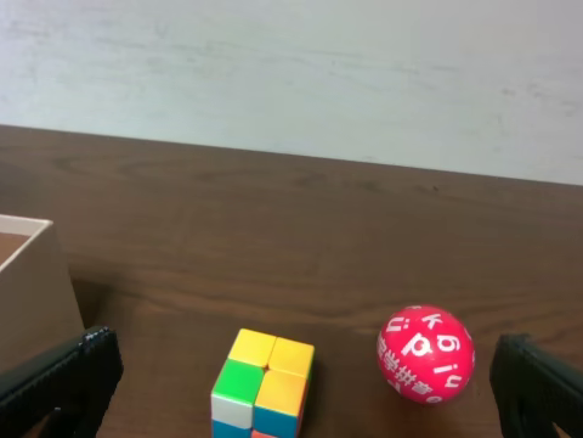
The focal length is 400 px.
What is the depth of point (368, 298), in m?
0.36
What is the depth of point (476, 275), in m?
0.40
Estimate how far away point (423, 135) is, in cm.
59.2
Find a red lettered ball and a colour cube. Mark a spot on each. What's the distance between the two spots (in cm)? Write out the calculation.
Red lettered ball: pixel (426, 354), depth ≈ 24.1 cm
Colour cube: pixel (259, 393), depth ≈ 21.2 cm
Offset across the image ≈ 10.0 cm
Depth offset = 24.1 − 21.2 = 2.9 cm
Straight-line distance = √(offset across the image² + depth offset²) = √(10.0² + 2.9²) = 10.4 cm
